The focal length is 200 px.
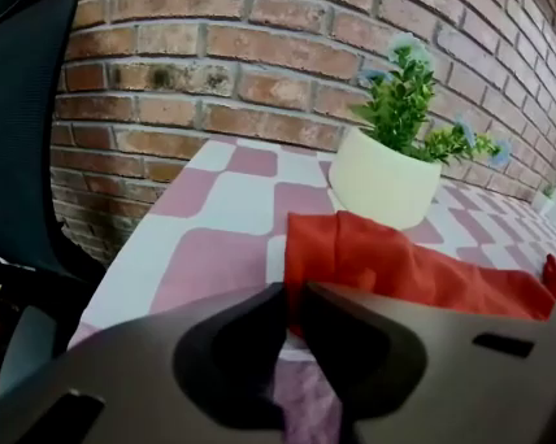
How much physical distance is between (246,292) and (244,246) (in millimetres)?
50

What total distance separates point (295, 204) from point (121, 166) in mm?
381

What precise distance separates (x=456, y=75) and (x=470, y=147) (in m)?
0.276

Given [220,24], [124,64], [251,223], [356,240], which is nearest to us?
[356,240]

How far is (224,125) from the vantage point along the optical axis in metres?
0.295

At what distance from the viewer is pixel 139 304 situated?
0.325 feet

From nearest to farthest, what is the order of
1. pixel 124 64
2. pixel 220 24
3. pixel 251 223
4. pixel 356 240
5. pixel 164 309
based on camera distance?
pixel 164 309 < pixel 356 240 < pixel 251 223 < pixel 220 24 < pixel 124 64

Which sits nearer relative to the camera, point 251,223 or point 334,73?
point 251,223

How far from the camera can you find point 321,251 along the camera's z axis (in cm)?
13.6

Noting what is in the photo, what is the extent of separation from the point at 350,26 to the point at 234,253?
33.7 cm

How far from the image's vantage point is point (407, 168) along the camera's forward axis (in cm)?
14.7

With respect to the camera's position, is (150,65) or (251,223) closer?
(251,223)

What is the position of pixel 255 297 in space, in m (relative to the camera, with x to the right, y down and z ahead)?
(-0.011, 0.037, 0.095)

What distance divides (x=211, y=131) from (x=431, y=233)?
14.04 inches

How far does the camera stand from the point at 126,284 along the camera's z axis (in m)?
0.105

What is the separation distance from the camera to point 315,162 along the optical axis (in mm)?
284

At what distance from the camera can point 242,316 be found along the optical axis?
3.03 inches

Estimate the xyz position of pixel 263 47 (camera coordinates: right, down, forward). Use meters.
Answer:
(-0.026, -0.250, 0.216)

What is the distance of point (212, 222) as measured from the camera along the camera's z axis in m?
0.158

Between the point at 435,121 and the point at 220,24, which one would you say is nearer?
the point at 220,24

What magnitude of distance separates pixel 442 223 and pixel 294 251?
0.725ft

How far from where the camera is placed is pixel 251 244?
14.9 centimetres

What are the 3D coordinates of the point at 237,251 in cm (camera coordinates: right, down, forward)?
(-2.9, 2.1, 14.2)
